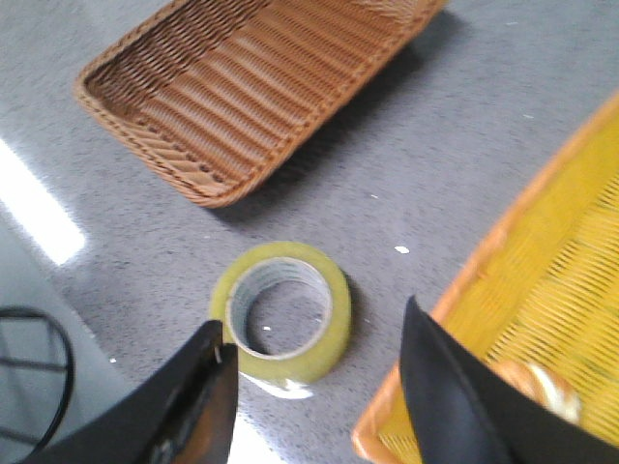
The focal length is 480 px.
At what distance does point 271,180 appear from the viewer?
1.567ft

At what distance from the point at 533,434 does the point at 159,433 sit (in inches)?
2.05

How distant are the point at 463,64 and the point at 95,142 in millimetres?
411

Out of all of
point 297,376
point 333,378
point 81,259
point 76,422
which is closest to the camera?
point 297,376

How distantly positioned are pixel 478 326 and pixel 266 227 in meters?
0.207

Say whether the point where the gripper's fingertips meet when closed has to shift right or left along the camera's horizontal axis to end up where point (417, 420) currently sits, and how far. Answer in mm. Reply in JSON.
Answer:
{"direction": "right", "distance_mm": 21}

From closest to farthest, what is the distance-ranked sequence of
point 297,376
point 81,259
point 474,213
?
point 297,376, point 474,213, point 81,259

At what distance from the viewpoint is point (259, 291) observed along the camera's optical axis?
42.4 cm

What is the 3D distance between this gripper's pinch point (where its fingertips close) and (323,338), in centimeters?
24.1

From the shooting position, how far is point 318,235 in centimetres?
44.4

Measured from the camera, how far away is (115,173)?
1.665 feet

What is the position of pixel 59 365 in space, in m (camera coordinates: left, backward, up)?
(0.701, -1.364, -0.412)

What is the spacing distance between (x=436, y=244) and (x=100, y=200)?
1.111 ft

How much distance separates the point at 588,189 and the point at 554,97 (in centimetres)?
12.8

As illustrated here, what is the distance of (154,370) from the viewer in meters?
0.405

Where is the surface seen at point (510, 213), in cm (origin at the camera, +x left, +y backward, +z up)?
(-15.5, -36.4, 0.6)

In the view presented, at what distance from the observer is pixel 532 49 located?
51.3 centimetres

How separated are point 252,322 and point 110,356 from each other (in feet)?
0.414

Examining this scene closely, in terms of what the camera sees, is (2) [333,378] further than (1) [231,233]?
No

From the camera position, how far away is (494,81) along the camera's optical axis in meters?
0.500

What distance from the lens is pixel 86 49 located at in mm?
607

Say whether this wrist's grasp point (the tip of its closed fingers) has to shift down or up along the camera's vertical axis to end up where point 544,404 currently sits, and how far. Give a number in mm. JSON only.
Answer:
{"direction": "down", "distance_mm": 86}

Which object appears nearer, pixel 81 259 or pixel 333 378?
pixel 333 378

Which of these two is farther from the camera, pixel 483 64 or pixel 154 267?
pixel 483 64

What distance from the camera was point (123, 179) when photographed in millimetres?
503

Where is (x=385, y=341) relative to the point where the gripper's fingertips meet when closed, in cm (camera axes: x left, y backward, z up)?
(-6.2, -27.4, -6.7)

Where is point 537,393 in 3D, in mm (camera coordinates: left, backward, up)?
(-148, -308, -111)
